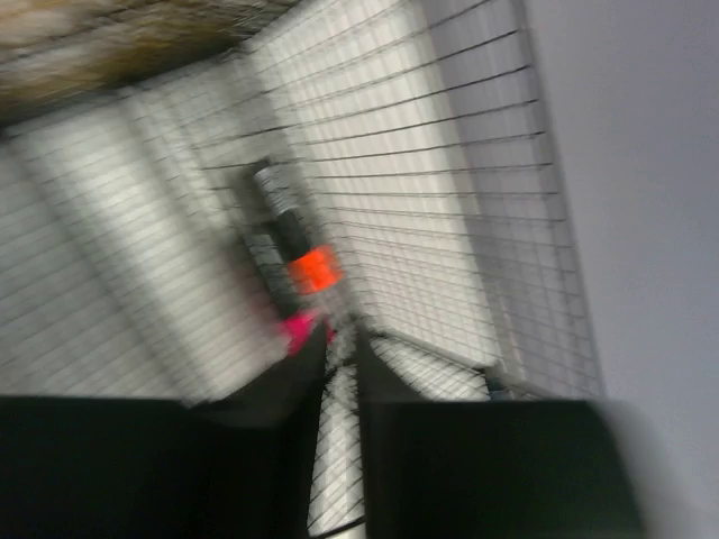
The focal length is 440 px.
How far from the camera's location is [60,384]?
298 mm

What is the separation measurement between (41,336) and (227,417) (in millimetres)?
321

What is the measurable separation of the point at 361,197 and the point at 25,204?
0.242 m

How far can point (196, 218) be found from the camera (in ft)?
1.073

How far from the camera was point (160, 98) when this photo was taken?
0.302 meters

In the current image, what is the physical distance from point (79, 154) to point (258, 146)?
4.78 inches

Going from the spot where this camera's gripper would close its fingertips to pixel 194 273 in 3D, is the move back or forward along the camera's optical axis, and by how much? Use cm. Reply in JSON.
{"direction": "forward", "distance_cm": 18.3}

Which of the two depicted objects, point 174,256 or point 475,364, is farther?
point 475,364

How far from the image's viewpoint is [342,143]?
375 millimetres

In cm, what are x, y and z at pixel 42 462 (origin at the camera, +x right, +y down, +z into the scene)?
(-2.3, 1.3, 3.1)

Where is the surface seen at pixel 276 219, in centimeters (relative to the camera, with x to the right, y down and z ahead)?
(-6.8, -4.6, 35.9)

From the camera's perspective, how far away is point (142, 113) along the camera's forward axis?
29.8 centimetres

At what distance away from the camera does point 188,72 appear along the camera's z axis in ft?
1.011

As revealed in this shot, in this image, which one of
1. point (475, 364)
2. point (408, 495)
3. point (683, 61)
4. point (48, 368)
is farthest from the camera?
point (475, 364)

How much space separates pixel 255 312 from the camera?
0.363 metres

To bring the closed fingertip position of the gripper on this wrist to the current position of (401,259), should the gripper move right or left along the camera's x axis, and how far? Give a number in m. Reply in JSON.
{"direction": "right", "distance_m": 0.046}

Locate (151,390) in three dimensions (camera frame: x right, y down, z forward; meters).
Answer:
(-0.157, 0.086, 0.329)

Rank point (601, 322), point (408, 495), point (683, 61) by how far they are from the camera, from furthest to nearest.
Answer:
point (601, 322), point (683, 61), point (408, 495)

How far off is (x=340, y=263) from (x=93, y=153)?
0.203 metres

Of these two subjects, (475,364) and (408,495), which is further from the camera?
(475,364)

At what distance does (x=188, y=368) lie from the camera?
0.341 m

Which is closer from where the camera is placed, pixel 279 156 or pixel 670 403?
pixel 279 156

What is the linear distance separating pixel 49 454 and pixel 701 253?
0.389 metres

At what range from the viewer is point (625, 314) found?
38.0 cm

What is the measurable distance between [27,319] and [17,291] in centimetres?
1.9

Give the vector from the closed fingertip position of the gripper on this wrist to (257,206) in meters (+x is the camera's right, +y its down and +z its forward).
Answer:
(-0.075, -0.072, 0.200)

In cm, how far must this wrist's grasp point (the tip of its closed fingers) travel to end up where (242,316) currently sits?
22.7
